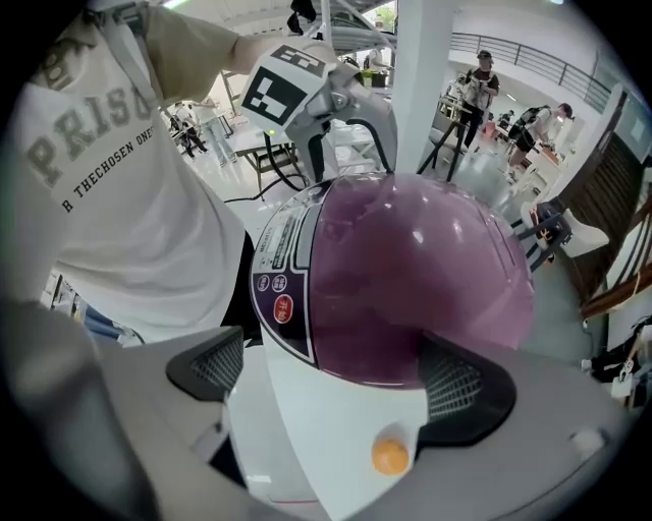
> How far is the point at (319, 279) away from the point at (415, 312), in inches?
3.0
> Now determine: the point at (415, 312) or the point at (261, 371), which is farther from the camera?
point at (261, 371)
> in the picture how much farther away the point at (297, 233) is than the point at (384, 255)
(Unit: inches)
1.5
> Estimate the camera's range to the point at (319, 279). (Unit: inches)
4.9
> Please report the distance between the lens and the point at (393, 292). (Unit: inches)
4.1
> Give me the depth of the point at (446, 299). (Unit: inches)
3.7
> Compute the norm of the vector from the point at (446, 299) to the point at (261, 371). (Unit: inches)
58.0
